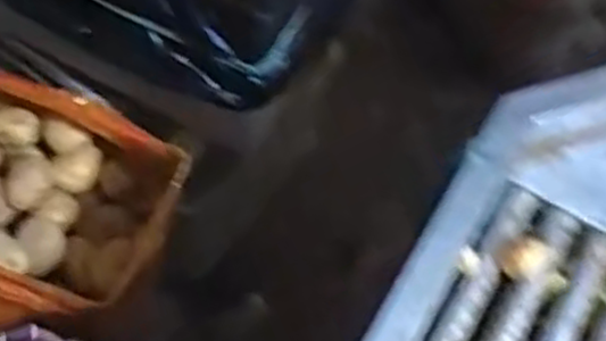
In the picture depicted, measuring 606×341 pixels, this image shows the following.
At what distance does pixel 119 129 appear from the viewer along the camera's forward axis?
83.9 cm

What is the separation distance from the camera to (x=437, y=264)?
56.3 centimetres

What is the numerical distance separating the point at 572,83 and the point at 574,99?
11 millimetres

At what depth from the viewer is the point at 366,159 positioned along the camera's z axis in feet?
4.34

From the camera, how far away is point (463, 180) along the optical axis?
591 millimetres

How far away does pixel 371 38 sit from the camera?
1.22m

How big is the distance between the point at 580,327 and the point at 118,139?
1.486ft

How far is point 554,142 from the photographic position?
2.188 ft

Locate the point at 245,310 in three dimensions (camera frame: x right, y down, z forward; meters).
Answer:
(-0.095, 0.226, 1.370)

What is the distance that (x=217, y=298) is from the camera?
1.37m

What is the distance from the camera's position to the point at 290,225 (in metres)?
1.36

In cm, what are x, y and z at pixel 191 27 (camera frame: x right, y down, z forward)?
(-10.6, -13.5, 80.3)

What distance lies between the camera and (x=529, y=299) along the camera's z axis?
0.62m

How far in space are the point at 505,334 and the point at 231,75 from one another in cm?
36.6

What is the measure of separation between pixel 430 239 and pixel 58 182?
17.74 inches

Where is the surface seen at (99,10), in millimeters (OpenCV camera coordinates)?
(-207, -163, 849)

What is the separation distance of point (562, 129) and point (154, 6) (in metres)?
0.38

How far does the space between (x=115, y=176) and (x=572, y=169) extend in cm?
45.2
